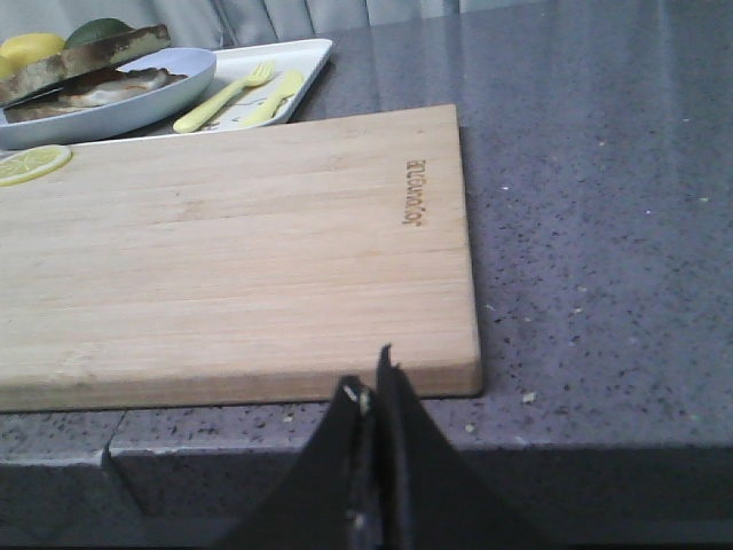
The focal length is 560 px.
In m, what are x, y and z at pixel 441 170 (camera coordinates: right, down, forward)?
(0.041, -0.048, 0.295)

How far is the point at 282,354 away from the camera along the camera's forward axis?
19.4cm

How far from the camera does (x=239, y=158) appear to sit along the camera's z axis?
1.149ft

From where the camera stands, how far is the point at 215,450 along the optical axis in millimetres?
187

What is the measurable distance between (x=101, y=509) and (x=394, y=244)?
5.81 inches

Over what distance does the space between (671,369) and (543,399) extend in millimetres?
43

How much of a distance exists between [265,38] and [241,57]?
0.116 meters

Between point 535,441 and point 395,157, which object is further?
point 395,157

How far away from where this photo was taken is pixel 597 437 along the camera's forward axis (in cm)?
16.7

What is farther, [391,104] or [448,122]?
[391,104]

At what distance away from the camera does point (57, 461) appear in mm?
193

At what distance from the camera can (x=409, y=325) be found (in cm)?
19.6

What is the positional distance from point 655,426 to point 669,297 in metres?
0.064

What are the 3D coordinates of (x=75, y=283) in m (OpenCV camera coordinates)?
(-0.129, 0.010, 0.254)

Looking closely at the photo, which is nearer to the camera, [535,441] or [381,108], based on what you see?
[535,441]

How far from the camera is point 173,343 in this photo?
0.684 feet

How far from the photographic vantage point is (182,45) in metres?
0.753

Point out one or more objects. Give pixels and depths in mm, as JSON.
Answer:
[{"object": "plate", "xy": [109, 109], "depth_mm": 421}]
